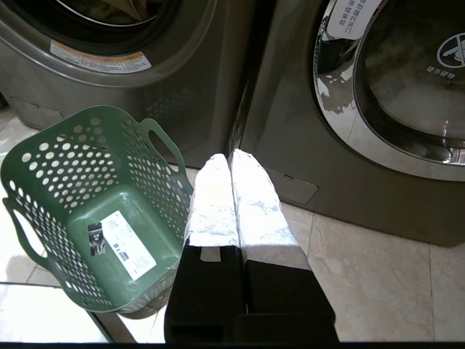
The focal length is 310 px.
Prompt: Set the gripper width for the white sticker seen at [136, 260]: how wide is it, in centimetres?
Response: 7.2

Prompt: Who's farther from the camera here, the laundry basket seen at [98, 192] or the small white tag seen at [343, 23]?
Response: laundry basket

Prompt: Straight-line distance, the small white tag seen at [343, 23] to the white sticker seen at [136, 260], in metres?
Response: 0.700

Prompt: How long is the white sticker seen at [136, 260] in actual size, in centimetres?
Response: 19.1

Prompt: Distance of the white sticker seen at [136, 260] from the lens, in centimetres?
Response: 82.9

